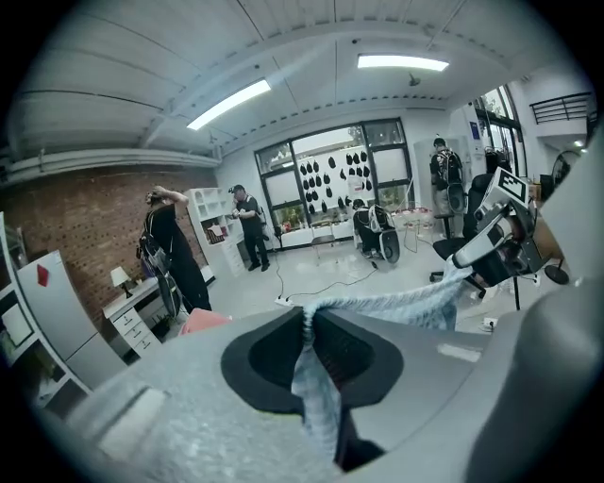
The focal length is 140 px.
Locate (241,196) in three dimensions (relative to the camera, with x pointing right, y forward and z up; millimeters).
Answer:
(-1102, 2301, 679)

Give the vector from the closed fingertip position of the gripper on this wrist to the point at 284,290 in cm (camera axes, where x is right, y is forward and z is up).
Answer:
(-29.4, 181.3, -71.2)

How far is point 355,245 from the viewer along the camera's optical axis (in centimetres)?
268.9

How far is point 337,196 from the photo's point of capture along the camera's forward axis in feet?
10.563

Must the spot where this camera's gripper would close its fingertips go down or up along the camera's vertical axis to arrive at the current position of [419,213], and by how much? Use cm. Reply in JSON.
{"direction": "up", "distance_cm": 48.5}

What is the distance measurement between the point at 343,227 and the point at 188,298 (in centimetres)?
293.3

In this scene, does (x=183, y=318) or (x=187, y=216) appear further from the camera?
(x=187, y=216)

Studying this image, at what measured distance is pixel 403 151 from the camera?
2.613 meters

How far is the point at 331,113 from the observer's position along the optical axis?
237.3 cm

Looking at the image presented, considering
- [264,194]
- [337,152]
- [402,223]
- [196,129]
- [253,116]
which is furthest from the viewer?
[264,194]

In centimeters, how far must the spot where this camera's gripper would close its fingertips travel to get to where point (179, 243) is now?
160.8

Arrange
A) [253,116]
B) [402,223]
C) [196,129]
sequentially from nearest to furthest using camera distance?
1. [196,129]
2. [253,116]
3. [402,223]

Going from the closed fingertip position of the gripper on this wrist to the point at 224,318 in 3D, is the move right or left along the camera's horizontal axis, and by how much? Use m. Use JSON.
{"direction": "left", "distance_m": 0.341}

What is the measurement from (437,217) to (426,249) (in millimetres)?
992

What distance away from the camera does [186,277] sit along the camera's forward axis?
115.1 centimetres

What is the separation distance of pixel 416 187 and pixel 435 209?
0.740 metres

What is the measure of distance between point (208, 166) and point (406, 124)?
471.7cm

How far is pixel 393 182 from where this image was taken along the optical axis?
287.6 centimetres

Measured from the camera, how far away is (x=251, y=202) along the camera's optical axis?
2.368m

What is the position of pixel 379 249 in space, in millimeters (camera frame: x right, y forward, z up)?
(1130, 2002, -207)

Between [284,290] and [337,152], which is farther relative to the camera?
[337,152]

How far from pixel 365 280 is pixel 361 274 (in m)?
0.166

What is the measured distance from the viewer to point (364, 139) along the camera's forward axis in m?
2.685

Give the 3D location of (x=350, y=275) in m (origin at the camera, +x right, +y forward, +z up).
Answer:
(0.634, 1.887, -0.557)

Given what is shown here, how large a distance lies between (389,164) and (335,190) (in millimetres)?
1397

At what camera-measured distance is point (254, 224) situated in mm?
2461

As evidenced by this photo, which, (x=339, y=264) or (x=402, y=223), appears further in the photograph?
(x=402, y=223)
